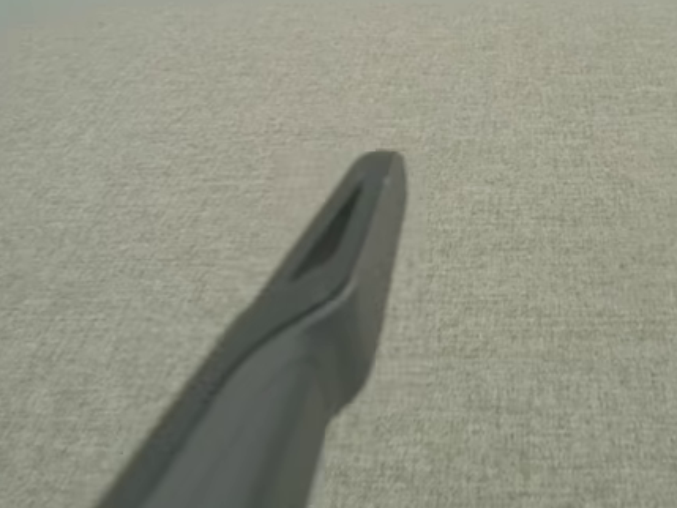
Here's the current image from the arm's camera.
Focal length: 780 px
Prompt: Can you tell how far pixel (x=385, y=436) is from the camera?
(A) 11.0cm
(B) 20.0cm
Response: (B)

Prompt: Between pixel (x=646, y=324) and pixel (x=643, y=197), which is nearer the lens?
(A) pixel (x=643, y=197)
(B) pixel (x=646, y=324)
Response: (B)

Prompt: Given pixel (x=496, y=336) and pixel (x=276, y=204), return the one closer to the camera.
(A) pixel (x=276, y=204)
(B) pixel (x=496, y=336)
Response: (B)

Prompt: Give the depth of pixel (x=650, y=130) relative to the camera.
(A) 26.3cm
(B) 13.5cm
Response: (A)

